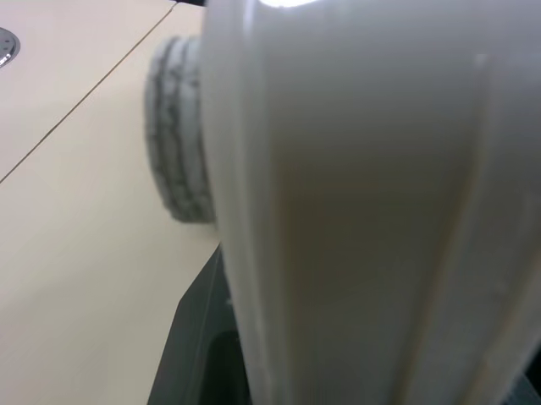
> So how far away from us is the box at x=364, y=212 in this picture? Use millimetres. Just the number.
48
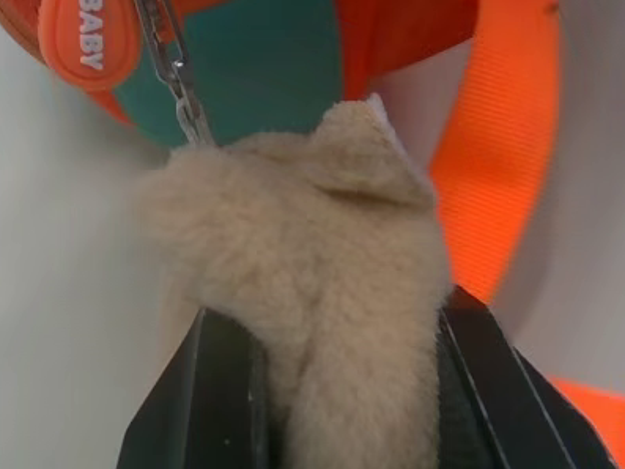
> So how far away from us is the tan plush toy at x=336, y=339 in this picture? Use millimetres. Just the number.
74
